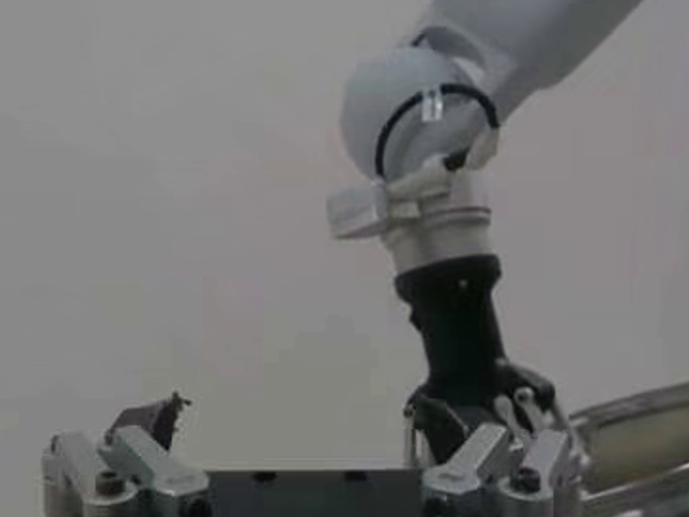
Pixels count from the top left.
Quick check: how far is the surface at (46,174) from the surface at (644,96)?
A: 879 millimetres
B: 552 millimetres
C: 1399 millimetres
A
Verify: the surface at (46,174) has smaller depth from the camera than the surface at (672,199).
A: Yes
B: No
A
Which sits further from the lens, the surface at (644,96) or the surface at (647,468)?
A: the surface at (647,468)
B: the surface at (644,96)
B
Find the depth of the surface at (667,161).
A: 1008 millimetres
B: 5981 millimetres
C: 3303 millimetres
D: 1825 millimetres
A
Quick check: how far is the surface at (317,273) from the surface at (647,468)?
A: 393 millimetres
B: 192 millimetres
A
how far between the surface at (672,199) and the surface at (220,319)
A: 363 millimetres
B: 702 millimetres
B
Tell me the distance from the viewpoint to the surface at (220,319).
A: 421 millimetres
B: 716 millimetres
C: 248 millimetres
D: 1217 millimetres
B
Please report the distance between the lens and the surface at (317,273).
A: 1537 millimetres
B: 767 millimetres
B
